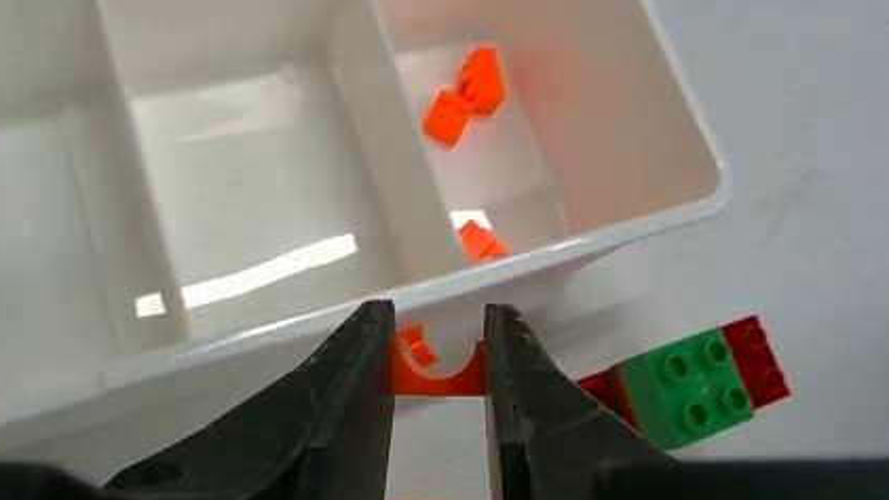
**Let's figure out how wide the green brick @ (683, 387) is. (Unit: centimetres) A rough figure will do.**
roughly 4 centimetres

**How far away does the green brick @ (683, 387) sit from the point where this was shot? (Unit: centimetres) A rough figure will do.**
Somewhere near 26 centimetres.

